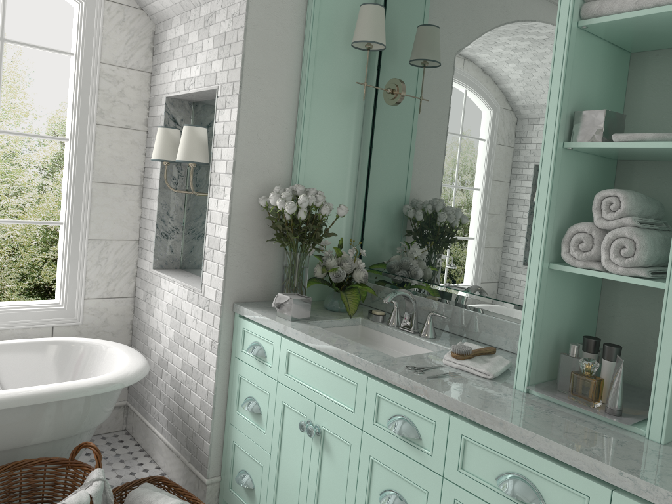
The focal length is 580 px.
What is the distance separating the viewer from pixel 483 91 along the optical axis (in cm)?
272

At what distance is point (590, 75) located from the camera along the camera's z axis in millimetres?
2038

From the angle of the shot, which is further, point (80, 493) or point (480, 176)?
point (480, 176)

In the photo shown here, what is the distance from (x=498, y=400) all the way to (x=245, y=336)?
143 centimetres

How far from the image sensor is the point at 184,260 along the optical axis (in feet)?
12.4

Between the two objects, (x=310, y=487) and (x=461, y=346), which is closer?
(x=461, y=346)

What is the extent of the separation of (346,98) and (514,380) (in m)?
1.81

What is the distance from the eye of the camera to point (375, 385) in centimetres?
218

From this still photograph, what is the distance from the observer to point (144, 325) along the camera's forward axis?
3781mm

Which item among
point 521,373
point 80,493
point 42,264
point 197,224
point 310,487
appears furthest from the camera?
point 42,264

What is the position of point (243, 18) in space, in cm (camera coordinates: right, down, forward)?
(-46, -104, 290)

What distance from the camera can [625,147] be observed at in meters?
1.82

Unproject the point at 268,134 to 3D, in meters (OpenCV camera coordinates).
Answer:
(-0.35, -0.49, 3.04)

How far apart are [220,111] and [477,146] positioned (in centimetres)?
134

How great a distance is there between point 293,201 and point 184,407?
1.41m

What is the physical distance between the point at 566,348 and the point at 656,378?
0.47 m

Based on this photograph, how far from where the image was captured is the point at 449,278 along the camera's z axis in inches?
112

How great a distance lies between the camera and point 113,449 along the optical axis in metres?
3.69

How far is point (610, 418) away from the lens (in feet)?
5.75

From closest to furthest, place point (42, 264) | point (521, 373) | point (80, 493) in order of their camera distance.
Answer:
point (521, 373) → point (80, 493) → point (42, 264)

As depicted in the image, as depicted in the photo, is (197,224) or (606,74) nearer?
(606,74)

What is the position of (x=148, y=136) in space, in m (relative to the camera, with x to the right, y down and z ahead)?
(-1.24, -0.60, 3.84)

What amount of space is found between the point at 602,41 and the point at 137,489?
106 inches
